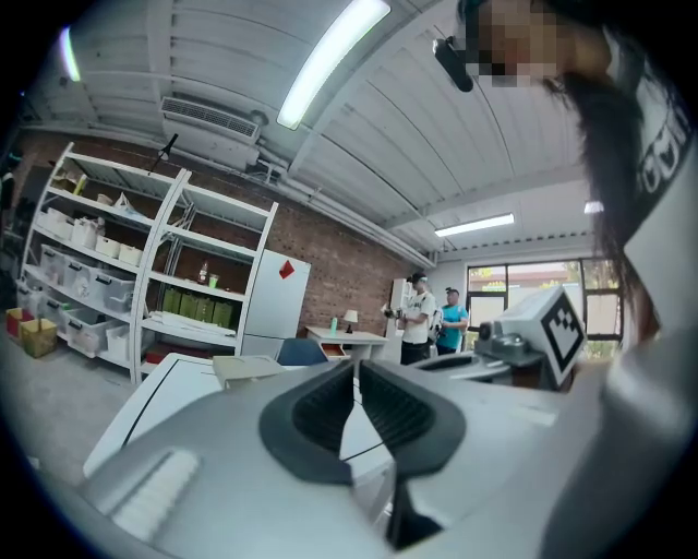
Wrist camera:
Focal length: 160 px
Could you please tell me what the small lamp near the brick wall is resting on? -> The small lamp is on a white desk.
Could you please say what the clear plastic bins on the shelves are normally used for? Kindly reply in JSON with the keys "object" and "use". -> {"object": "clear plastic bins", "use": "storing and organizing items"}
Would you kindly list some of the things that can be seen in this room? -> Shelves, storage bins, ceiling lights, an air conditioner, people, windows
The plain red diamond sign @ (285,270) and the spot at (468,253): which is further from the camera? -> The spot at (468,253)
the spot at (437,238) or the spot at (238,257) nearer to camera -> The spot at (238,257)
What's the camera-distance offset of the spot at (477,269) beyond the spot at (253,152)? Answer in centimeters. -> 193 cm
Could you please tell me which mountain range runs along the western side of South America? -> The Andes run along the western side of South America.
